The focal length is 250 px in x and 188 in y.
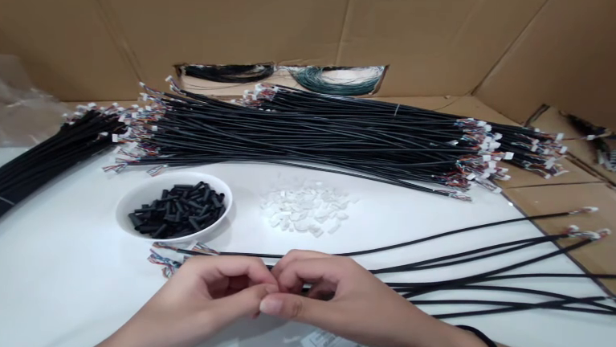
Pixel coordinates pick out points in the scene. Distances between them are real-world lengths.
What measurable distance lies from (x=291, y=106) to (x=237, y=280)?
41.4 cm

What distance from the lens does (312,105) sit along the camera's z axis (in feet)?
1.639

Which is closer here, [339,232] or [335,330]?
[335,330]

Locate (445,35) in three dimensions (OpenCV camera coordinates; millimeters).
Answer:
(244, -324, 512)

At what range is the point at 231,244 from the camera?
270 mm

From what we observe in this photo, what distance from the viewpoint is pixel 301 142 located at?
0.395 metres

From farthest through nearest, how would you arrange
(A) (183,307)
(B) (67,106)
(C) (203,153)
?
(B) (67,106), (C) (203,153), (A) (183,307)

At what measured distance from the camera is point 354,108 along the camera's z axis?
48.8 centimetres

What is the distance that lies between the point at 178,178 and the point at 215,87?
0.370m

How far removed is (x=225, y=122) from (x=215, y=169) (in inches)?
3.83

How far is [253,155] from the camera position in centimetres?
38.7

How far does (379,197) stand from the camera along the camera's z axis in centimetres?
34.8

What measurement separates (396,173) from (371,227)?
0.129m

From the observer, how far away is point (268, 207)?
31.7cm

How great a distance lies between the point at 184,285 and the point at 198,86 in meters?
0.557

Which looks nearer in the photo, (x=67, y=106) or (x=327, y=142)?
(x=327, y=142)

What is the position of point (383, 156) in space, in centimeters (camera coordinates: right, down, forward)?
(11.1, -3.2, 38.9)

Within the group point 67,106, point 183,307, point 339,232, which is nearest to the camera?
point 183,307

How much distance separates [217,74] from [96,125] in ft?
1.123

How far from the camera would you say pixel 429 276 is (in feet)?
0.843

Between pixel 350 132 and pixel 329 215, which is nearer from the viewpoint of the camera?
pixel 329 215

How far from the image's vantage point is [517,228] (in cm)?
33.0

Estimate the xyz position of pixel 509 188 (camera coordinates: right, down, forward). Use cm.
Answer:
(29.3, 3.1, 39.1)
